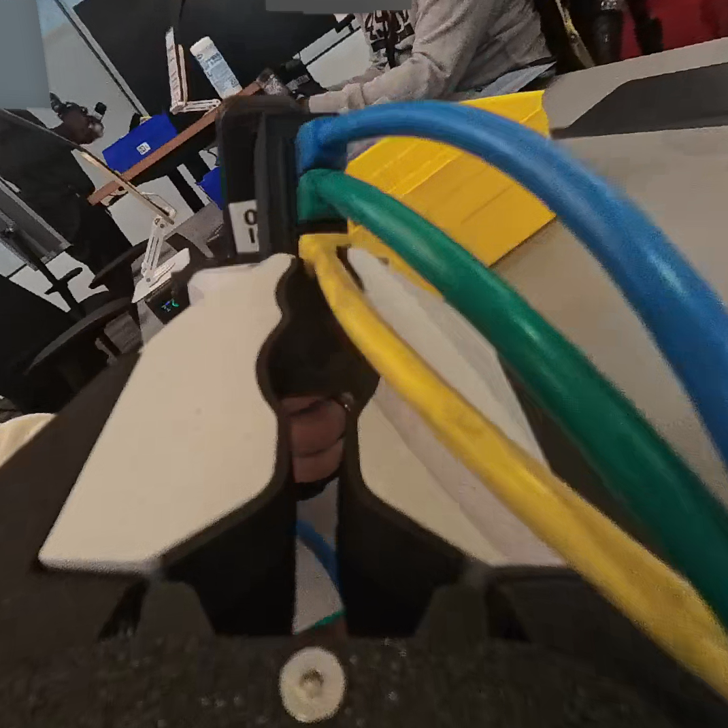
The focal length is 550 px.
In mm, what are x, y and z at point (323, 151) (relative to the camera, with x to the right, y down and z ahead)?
(-10, -52, 127)

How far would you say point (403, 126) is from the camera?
0.293 feet

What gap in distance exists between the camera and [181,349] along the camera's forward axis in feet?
0.31

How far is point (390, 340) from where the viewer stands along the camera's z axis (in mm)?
87

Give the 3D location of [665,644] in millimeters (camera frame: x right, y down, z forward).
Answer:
(29, 27, 60)

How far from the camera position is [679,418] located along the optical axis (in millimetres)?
278

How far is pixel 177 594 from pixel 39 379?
4.104ft

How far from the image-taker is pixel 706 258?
0.35 meters

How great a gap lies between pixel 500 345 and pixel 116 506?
0.05 metres

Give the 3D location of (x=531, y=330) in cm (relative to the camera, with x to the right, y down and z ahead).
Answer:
(1.8, -0.4, 6.2)

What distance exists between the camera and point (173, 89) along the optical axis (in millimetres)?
2209

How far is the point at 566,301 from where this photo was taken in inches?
15.29

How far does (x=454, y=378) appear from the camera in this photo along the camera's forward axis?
92 millimetres

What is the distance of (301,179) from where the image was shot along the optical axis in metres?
0.14
